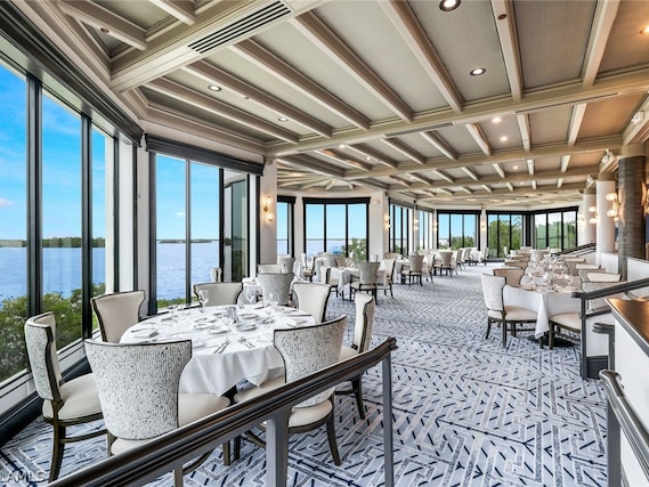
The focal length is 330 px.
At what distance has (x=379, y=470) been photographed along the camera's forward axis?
2.22 meters

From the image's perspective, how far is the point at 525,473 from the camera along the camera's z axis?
2154mm

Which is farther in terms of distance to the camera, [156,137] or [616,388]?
[156,137]

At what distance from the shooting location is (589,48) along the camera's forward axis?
3607 mm

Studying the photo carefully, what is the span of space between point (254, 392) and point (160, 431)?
2.28 ft

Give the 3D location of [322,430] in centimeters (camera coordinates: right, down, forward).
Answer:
(-2, 153, 273)

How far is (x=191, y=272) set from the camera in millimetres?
6160

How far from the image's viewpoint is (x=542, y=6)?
3.00m

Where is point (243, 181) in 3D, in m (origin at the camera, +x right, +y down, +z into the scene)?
(-1.83, -1.39, 7.60)

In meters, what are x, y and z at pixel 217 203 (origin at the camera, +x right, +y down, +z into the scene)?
(-2.16, -0.81, 6.79)

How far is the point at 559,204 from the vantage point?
61.3ft

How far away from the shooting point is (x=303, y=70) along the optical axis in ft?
13.9

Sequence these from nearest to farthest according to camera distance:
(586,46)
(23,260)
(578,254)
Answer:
(23,260), (586,46), (578,254)

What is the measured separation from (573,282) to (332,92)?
453cm

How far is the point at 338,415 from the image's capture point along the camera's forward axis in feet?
9.61

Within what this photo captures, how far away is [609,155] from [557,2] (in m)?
6.64

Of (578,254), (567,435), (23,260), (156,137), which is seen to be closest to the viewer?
(567,435)

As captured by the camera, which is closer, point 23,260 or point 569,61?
point 23,260

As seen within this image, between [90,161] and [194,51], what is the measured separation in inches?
76.0

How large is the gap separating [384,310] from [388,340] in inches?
220

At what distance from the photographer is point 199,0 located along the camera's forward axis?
9.60ft

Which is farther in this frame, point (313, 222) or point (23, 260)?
point (313, 222)

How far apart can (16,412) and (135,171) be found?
3.38m
